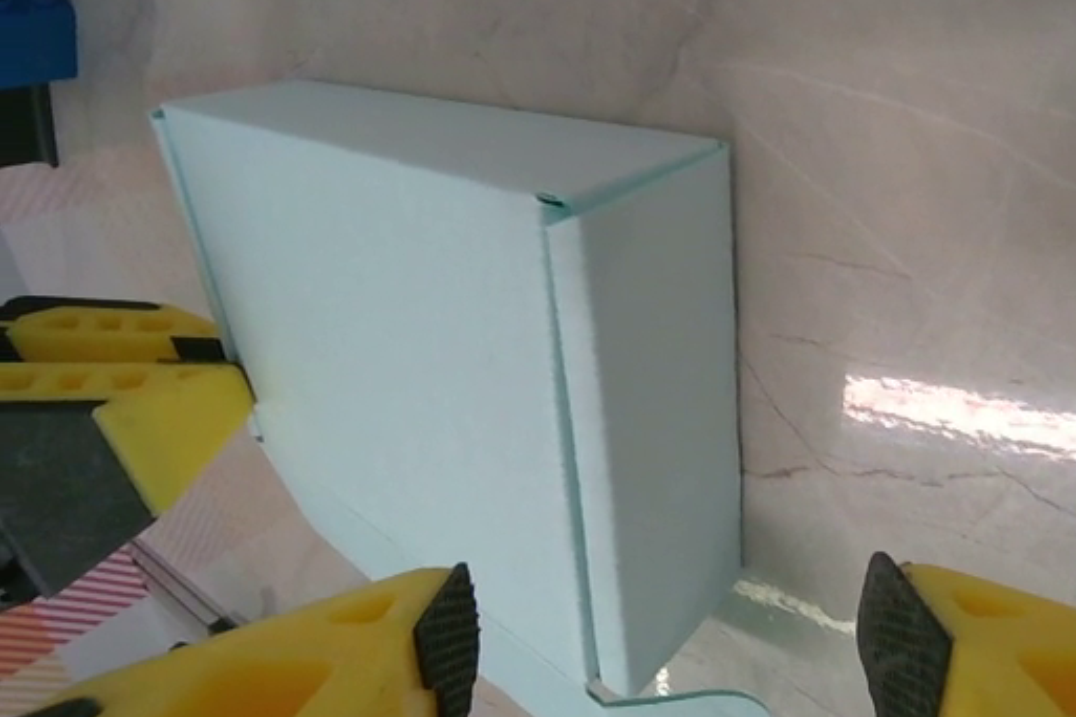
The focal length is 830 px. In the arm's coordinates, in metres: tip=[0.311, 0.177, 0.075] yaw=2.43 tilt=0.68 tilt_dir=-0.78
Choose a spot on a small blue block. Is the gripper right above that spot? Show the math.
Small blue block: at (34, 17)
Going straight down, the gripper lands at: (914, 377)
Error right in the picture: about -0.366 m
Error up in the picture: about 0.045 m
Picture right, in the arm's axes = (cos(yaw), sin(yaw)) = (cos(2.43), sin(2.43)) = (-0.757, 0.653)
Picture up, in the arm's axes = (-sin(yaw), cos(yaw)) = (-0.653, -0.757)
Move = error right * picture right + error up * picture up = -0.366 * (-0.757, 0.653) + 0.045 * (-0.653, -0.757) = (0.248, -0.273) m
New position = tip + move = (0.311, 0.177) + (0.248, -0.273) = (0.559, -0.096) m
Length of the move = sqrt(0.248^2 + (-0.273)^2) = 0.369 m
Lined up (within 0.02 m)? 0.369 >= 0.02, so no
